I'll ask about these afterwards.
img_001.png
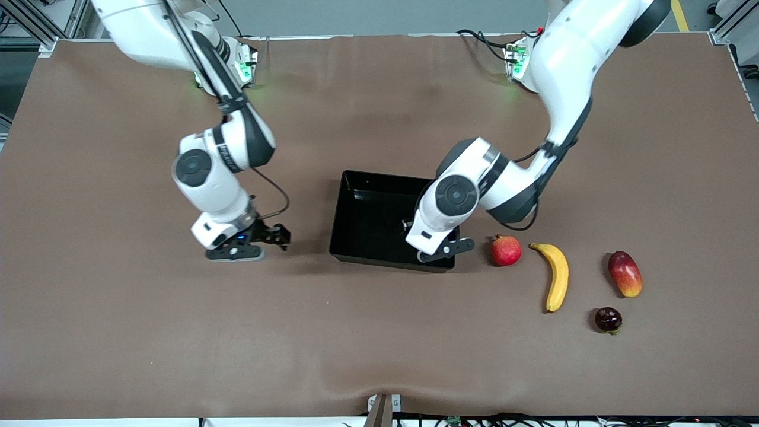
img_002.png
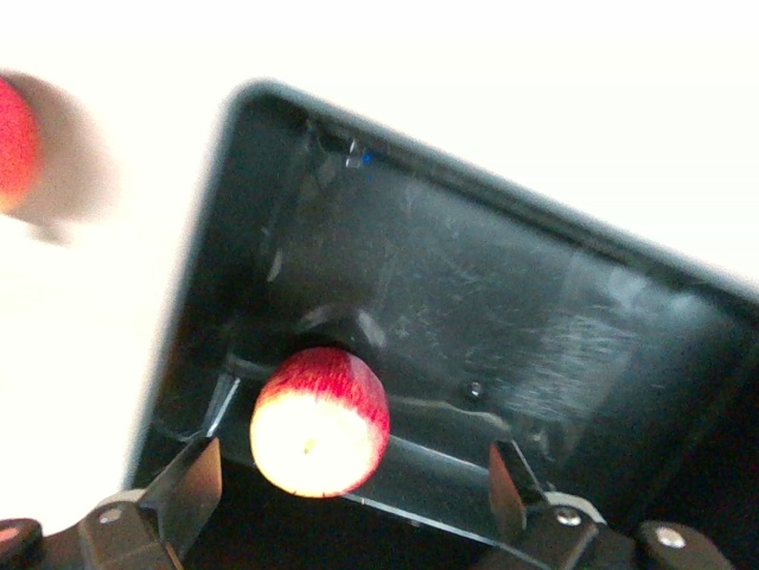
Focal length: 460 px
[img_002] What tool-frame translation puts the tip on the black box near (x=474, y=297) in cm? 6.4 cm to the right, 4.8 cm up, 11.2 cm forward.
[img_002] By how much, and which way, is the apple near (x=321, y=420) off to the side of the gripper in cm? 2.0 cm to the left.
